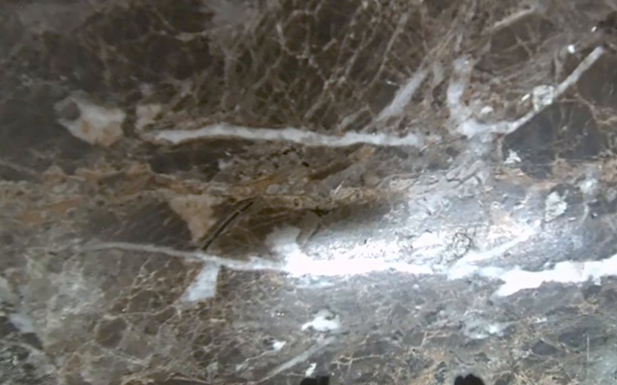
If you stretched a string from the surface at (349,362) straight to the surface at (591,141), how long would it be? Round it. 0.12 m
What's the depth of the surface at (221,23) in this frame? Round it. 0.12 m
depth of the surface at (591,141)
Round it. 0.13 m
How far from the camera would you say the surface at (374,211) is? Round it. 0.14 m
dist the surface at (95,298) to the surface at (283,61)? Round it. 0.09 m
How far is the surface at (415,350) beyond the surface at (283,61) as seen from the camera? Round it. 0.03 m
